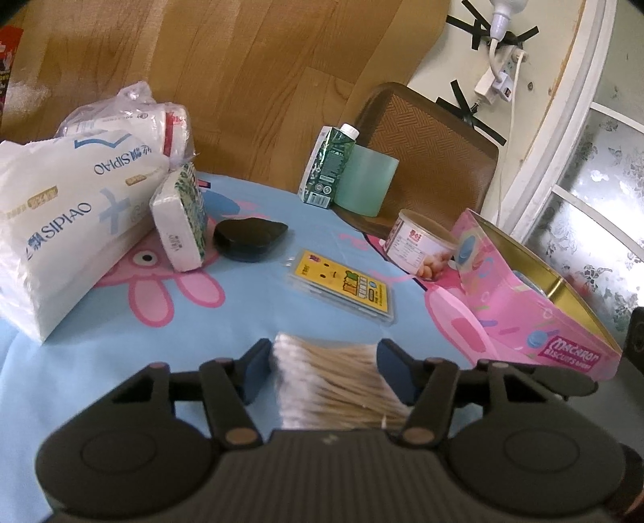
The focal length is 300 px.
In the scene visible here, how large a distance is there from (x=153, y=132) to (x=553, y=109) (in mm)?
865

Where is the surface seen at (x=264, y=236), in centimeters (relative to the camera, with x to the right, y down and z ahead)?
(-5.5, -3.2, 24.6)

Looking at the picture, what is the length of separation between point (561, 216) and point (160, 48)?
891 mm

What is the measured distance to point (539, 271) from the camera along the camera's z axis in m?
0.538

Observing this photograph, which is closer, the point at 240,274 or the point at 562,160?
the point at 240,274

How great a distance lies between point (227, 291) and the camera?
0.191 meters

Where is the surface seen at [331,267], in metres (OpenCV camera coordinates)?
(0.001, -0.007, 0.253)

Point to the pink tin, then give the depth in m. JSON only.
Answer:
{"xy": [535, 317], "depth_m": 0.271}

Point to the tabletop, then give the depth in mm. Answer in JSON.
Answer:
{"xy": [241, 322], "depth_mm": 174}

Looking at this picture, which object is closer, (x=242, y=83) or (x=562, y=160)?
(x=242, y=83)

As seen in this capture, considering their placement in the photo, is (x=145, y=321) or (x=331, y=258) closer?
(x=145, y=321)

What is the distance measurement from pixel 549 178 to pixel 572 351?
21.30 inches

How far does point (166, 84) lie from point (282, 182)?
0.846 feet

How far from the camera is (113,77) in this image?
0.281 meters

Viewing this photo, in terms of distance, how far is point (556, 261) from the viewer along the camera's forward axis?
584 millimetres

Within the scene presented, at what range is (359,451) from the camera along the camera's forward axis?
53 mm

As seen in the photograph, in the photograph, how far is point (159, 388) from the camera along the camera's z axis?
0.074m

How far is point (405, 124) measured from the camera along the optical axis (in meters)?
0.462

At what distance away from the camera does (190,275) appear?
188 millimetres
